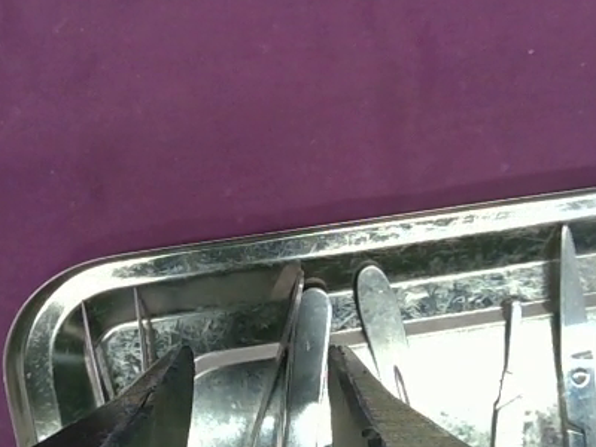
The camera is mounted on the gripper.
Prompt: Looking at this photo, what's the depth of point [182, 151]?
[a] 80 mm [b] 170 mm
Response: b

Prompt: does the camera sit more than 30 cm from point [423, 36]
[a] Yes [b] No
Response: b

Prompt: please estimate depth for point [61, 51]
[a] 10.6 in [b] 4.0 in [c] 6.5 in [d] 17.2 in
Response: c

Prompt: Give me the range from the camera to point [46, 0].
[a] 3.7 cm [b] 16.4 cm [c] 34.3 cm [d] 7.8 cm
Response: b

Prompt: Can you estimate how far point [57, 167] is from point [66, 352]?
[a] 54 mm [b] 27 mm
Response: a

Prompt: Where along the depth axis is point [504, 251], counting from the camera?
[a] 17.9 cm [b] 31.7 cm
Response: a

